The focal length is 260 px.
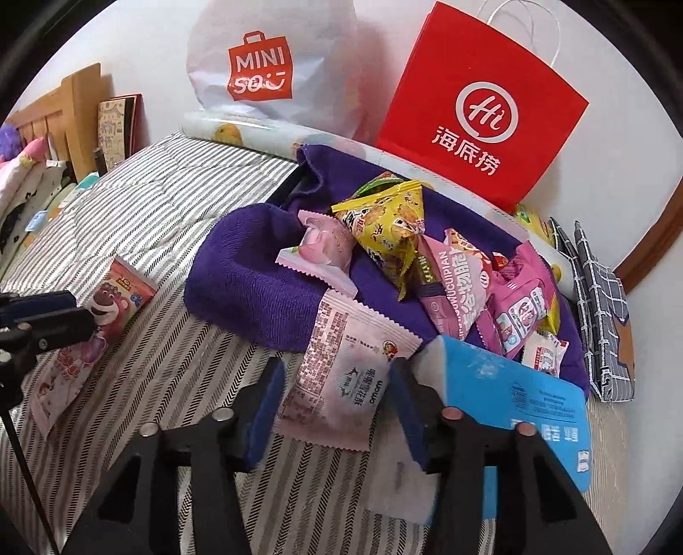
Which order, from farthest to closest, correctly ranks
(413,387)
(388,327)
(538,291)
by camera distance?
(538,291)
(388,327)
(413,387)

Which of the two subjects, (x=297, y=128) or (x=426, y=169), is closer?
(x=297, y=128)

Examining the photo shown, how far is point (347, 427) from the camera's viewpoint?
0.121 meters

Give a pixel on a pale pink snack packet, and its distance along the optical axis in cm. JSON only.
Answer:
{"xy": [342, 380], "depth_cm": 11.9}

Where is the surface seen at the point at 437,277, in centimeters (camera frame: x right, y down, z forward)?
(5.9, -1.2, 14.7)

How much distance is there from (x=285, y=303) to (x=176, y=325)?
2.87 inches

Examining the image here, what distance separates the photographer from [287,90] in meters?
0.232

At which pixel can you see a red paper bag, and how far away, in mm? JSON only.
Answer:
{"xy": [482, 111], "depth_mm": 224}

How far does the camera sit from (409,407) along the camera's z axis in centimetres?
8.1

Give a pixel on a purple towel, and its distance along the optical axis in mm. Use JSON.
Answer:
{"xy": [239, 277], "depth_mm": 125}

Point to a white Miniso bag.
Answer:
(265, 68)

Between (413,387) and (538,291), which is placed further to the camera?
(538,291)

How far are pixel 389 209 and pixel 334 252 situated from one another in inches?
1.74

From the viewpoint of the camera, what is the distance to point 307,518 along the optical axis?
9.4cm

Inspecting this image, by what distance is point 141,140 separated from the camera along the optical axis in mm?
444

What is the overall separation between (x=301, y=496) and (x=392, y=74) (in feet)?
1.598

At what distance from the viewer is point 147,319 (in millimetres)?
130

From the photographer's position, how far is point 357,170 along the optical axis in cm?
25.8

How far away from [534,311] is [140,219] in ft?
1.077

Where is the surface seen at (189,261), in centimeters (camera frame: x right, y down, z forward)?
(-10.6, -2.6, 16.5)

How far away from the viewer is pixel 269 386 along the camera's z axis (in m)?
0.095

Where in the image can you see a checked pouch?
(602, 308)
